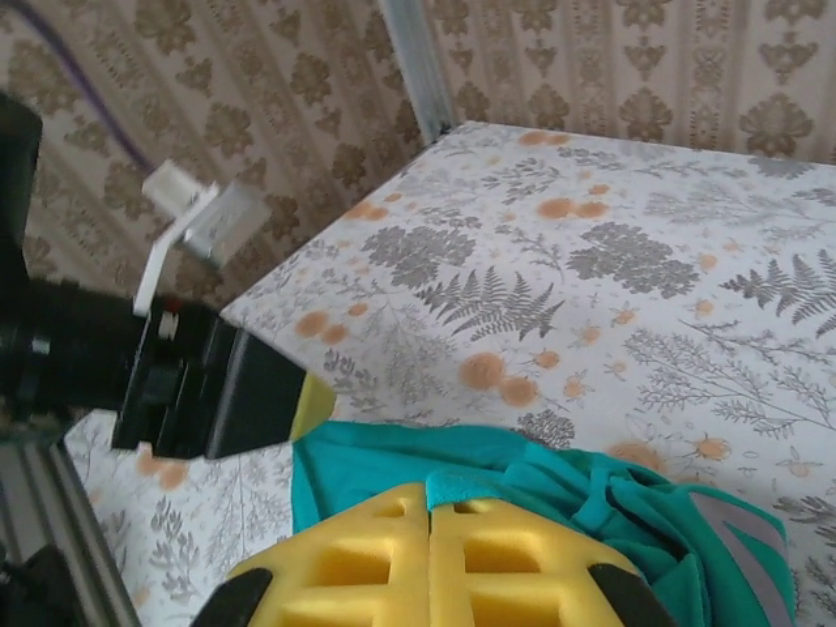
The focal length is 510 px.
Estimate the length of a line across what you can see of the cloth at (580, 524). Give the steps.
Actual size ≈ 31.9 cm
Edges: (295, 454), (791, 576)
Apparent size = √((791 - 295)² + (576 - 454)²) = 511 px
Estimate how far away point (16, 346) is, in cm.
20.5
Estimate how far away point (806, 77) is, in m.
0.48
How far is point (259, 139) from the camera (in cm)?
68.6
